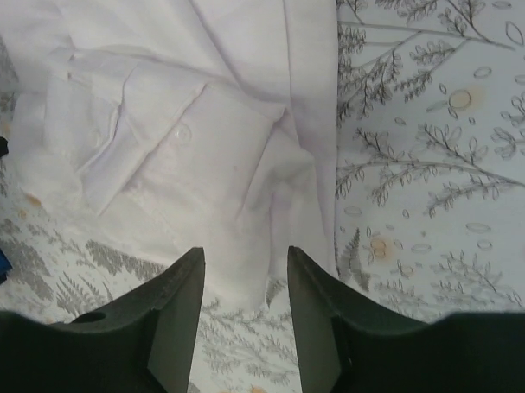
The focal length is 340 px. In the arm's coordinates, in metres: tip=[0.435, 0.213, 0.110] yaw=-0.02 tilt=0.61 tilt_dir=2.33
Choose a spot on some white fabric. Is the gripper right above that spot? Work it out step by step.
White fabric: pixel (174, 129)
Going straight down, the gripper lands at: (297, 198)
Offset right in the picture ≈ -0.067 m
Offset up in the picture ≈ 0.041 m
Picture right, in the arm's axes = (cos(yaw), sin(yaw)) = (cos(-0.02), sin(-0.02)) = (1.000, -0.020)
Picture up, in the arm's axes = (-sin(yaw), cos(yaw)) = (0.020, 1.000)
Move = offset right × picture right + offset up × picture up = -0.067 × (1.000, -0.020) + 0.041 × (0.020, 1.000) = (-0.066, 0.042) m
Target = tip + move = (0.435, 0.213) + (-0.066, 0.042) = (0.369, 0.255) m
Distance to move = √((-0.066)² + 0.042²) = 0.078 m
Lined up (within 0.02 m)? 0.078 ≥ 0.02, so no
